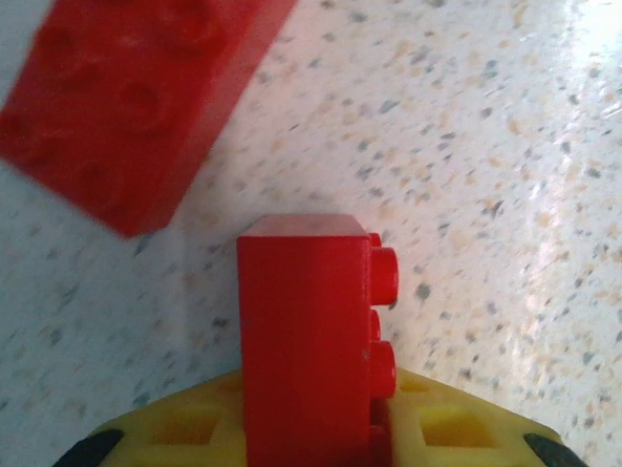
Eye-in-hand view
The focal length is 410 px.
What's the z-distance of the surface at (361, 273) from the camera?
Roughly 0.061 m
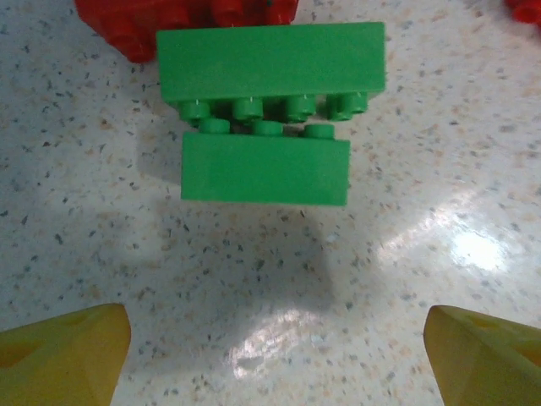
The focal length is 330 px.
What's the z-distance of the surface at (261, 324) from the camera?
Roughly 0.130 m
